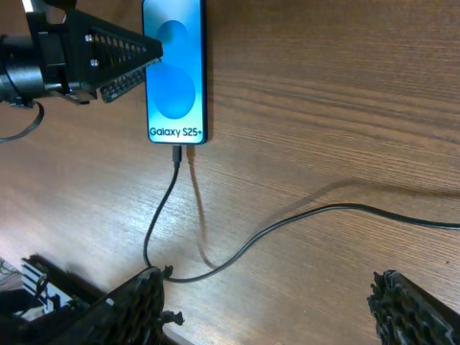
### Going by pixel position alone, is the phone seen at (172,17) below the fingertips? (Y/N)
N.

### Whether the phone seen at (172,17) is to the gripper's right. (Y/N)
N

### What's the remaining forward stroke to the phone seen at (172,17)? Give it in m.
Roughly 0.303 metres ahead of the tips.

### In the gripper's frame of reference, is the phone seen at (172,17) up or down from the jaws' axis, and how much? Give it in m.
Shift 0.084 metres up.

